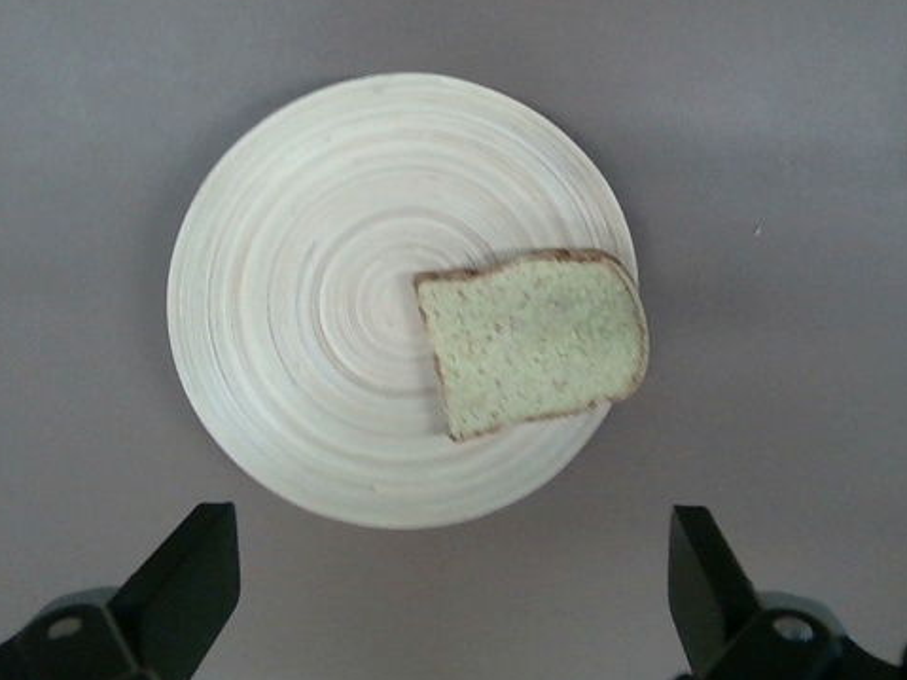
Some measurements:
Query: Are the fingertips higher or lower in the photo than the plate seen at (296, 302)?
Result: Lower
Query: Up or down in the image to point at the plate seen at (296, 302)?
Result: Up
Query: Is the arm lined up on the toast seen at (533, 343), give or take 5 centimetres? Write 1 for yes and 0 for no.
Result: 1
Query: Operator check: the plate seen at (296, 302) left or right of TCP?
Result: Left
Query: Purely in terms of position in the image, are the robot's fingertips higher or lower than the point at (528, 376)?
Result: Lower
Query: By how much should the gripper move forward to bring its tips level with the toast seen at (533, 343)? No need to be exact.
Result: 32 centimetres
